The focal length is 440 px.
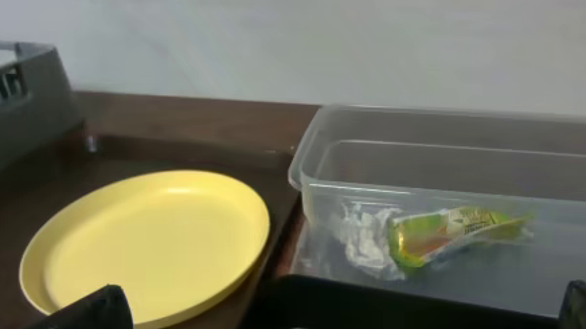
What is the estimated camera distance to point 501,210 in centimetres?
31.5

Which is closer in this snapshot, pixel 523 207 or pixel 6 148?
pixel 523 207

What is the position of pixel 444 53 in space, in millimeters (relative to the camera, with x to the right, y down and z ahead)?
(192, -142, 537)

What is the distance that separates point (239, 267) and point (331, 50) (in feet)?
1.131

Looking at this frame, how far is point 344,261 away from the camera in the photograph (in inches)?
12.18

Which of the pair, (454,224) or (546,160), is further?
(546,160)

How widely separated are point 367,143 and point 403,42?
24.3 centimetres

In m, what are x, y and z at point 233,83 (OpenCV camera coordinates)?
(-0.084, -0.116, 0.639)

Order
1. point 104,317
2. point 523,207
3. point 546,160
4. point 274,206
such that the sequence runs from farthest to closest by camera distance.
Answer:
point 274,206
point 546,160
point 523,207
point 104,317

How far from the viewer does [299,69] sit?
0.600m

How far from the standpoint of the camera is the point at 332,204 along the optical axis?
0.288 metres

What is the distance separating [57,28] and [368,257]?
0.604 m

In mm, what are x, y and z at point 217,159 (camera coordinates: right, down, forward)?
(-82, -6, 494)

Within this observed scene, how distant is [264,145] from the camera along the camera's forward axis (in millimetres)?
526

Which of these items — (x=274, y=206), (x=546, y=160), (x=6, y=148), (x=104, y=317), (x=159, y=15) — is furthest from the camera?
(x=159, y=15)

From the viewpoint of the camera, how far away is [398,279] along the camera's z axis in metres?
0.287

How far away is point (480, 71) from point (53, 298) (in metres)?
0.507

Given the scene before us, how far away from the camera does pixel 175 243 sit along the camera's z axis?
37.2 centimetres

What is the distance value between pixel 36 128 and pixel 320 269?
41.4 cm

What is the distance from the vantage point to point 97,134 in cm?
54.4

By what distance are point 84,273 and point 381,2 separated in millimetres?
429

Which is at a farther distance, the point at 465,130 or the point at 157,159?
the point at 157,159

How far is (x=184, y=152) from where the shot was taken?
508 mm
